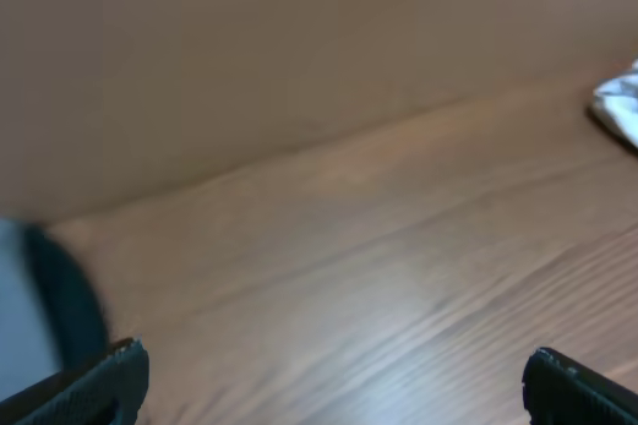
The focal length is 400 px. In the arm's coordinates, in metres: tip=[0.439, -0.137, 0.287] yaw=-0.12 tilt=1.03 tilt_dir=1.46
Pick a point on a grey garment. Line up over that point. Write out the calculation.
Grey garment: pixel (1, 349)
Going straight down, the gripper lands: below the image
Offset right in the image: about -0.305 m
Offset up in the image: about 0.069 m
Image right, in the arm's axes = (cos(yaw), sin(yaw)) = (cos(-0.12), sin(-0.12)) = (0.993, -0.120)
Image up, in the arm's axes = (-sin(yaw), cos(yaw)) = (0.120, 0.993)
Move = offset right * image right + offset up * image up = -0.305 * (0.993, -0.120) + 0.069 * (0.120, 0.993) = (-0.295, 0.105) m
Target = tip + move = (0.439, -0.137) + (-0.295, 0.105) = (0.144, -0.032) m
Length of the move = sqrt((-0.295)^2 + 0.105^2) = 0.313 m
Lined up to begin with (within 0.02 m)? 0.313 >= 0.02, so no
